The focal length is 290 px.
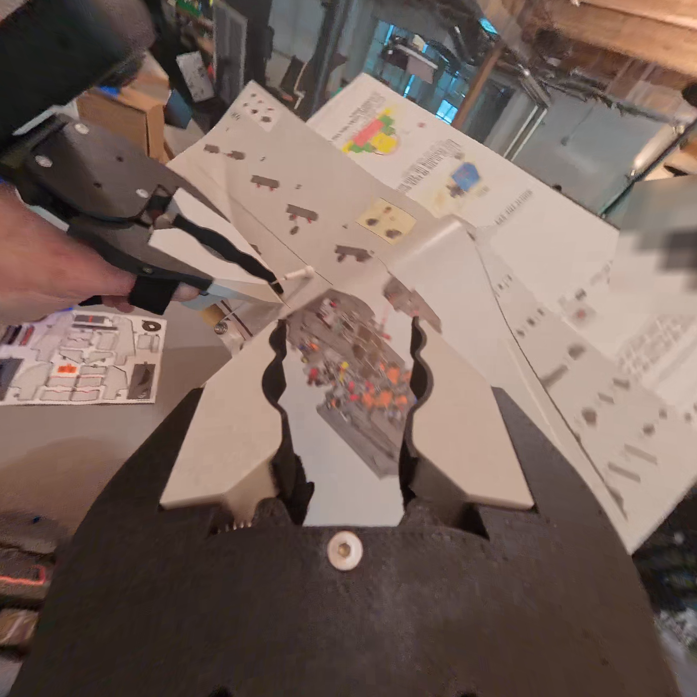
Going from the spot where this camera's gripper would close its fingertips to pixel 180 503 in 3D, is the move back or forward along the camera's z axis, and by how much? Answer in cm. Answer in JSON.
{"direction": "back", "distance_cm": 9.2}

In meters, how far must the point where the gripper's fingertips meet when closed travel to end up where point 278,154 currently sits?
0.247

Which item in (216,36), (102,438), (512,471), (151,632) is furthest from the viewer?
(216,36)

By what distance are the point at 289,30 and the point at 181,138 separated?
5.628 m

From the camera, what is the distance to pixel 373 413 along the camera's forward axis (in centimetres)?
19.7

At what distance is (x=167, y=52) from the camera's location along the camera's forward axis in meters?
3.720

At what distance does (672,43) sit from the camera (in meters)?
3.995

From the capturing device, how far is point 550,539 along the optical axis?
0.055 metres

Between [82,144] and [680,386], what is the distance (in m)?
0.404

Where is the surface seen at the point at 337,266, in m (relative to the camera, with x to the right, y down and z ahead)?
(-0.009, -0.070, 0.250)

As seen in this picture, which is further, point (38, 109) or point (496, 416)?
point (38, 109)

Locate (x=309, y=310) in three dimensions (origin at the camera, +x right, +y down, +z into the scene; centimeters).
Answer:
(-2.7, -2.6, 20.4)

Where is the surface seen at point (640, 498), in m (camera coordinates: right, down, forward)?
(0.188, 0.097, 0.188)

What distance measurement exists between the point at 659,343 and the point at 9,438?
1.845 feet

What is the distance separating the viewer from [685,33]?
12.739ft

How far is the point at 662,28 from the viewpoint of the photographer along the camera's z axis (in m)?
4.031

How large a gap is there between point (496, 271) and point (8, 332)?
53.2 centimetres

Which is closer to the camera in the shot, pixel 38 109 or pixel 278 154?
pixel 38 109

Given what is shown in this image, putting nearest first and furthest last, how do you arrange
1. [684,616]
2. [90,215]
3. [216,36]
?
1. [90,215]
2. [684,616]
3. [216,36]

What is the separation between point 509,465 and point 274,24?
693.0 cm

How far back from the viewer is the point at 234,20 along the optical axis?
109.7 cm

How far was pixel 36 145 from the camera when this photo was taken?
146 mm

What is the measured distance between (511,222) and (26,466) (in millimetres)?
495

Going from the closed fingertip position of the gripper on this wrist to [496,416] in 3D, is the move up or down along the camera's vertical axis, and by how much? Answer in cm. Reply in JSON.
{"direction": "down", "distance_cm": 3.4}

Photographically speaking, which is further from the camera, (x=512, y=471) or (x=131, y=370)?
(x=131, y=370)

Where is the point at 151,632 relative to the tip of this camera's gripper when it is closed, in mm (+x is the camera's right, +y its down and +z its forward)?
(-28, 54, -112)

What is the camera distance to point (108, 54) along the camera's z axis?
4.41 inches
